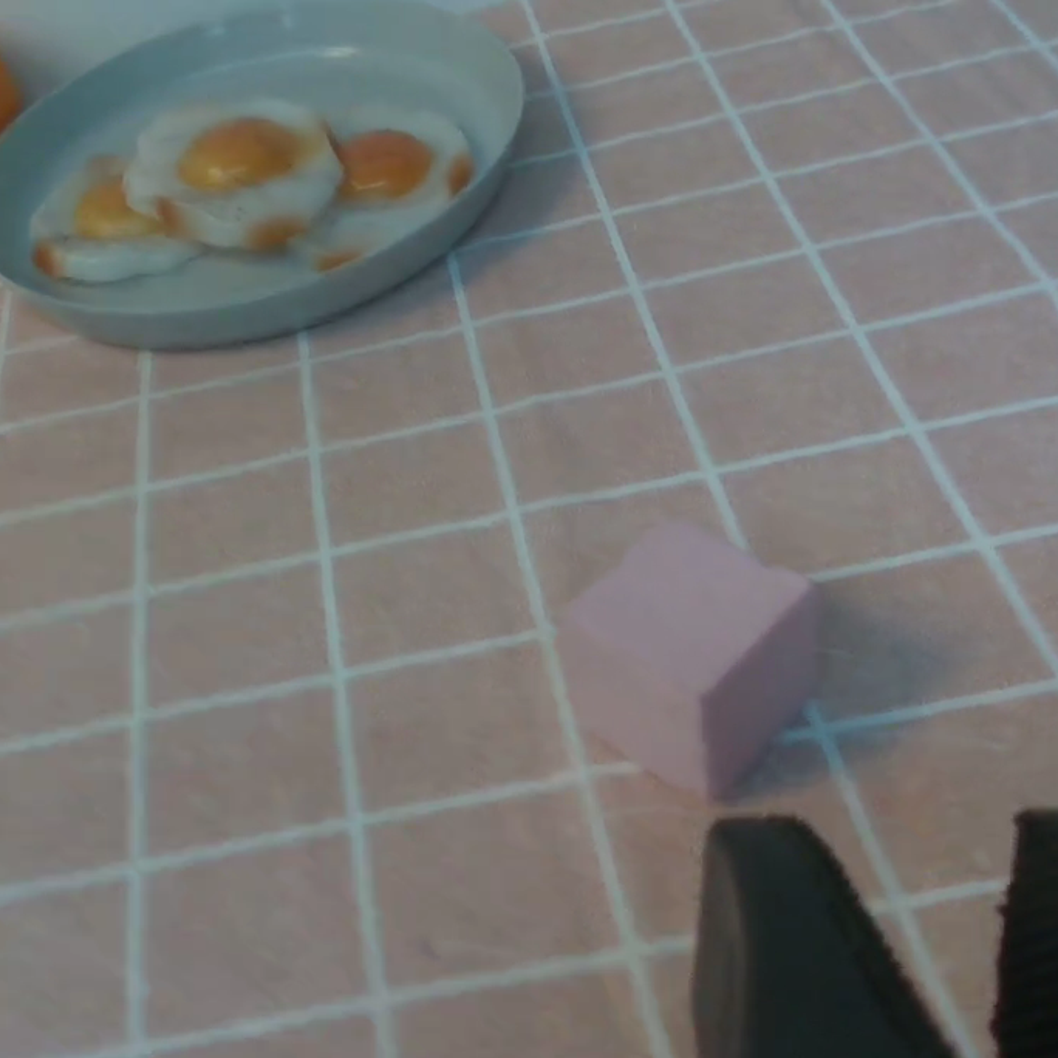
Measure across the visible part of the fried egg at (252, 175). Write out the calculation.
True size ≈ 7.3 cm
Endpoints: (126, 175), (342, 175)
Size in pixels = 342 − 126 = 216 px
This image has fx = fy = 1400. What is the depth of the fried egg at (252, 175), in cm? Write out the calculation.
Depth = focal length × true size ÷ size in pixels = 1400 × 7.3 ÷ 216 = 47.3 cm
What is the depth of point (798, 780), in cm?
27.6
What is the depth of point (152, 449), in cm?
39.4
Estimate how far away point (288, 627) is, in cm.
33.5
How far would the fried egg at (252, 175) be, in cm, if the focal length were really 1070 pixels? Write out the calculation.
Depth = focal length × true size ÷ size in pixels = 1070 × 7.3 ÷ 216 = 36.2 cm
